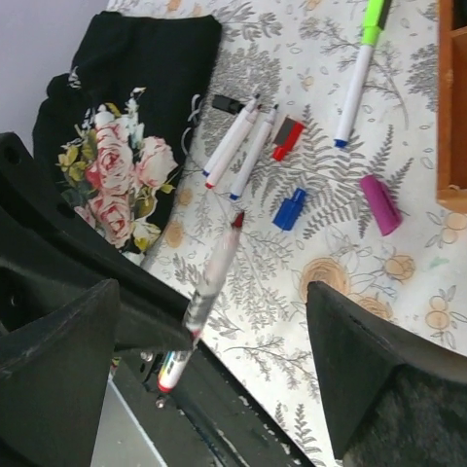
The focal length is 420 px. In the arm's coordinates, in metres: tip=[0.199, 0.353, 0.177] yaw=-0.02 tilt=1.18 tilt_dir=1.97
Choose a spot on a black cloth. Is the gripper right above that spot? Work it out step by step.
Black cloth: pixel (121, 106)
Spot straight below the gripper: (402, 288)
Offset right in the picture ≈ -0.275 m
Offset up in the picture ≈ 0.198 m
Picture right, in the arm's axes = (cos(yaw), sin(yaw)) = (cos(-0.02), sin(-0.02)) = (1.000, -0.020)
Picture up, in the arm's axes = (-sin(yaw), cos(yaw)) = (0.020, 1.000)
Move = offset right × picture right + offset up × picture up = -0.275 × (1.000, -0.020) + 0.198 × (0.020, 1.000) = (-0.271, 0.204) m
New position = tip + move = (0.199, 0.353) + (-0.271, 0.204) = (-0.072, 0.557) m
Length of the move = √((-0.271)² + 0.204²) = 0.339 m
Lined up (within 0.02 m)? 0.339 ≥ 0.02, so no
